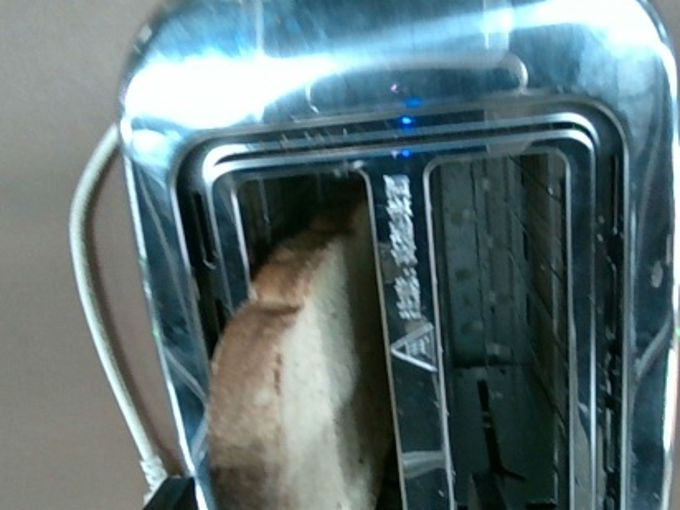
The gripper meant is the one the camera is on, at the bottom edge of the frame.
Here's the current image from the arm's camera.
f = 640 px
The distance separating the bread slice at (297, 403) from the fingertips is 28 millimeters.
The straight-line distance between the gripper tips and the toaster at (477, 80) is 112 millimeters.
